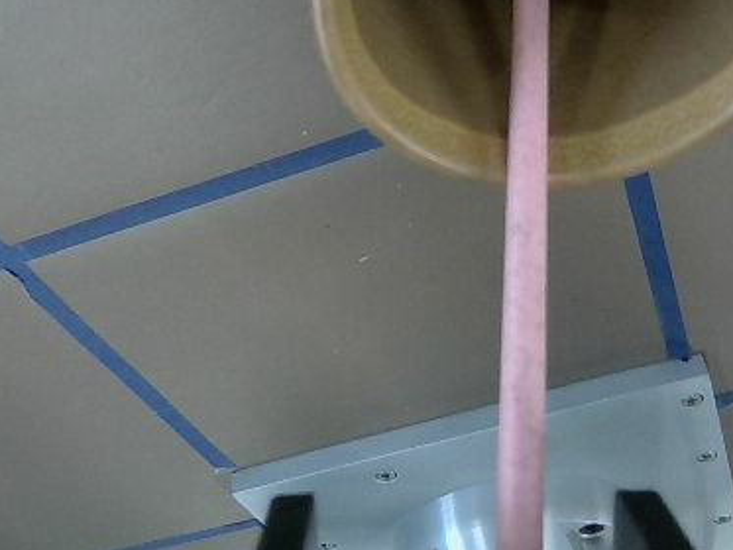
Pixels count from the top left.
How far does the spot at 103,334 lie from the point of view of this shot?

I'd say 40.0 cm.

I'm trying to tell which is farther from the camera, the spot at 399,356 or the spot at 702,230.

Probably the spot at 399,356.

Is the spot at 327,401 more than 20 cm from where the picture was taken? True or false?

True

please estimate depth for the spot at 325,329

40.4 cm.

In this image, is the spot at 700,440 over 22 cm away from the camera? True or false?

True

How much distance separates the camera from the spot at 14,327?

The camera is 39.2 cm from the spot at 14,327.

